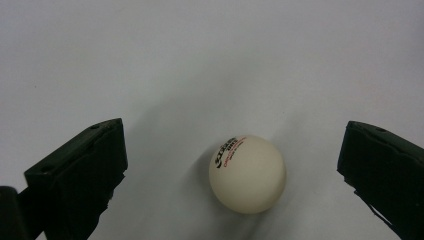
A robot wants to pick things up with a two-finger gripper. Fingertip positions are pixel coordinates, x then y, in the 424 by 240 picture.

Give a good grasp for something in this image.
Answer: [[210, 138], [281, 221]]

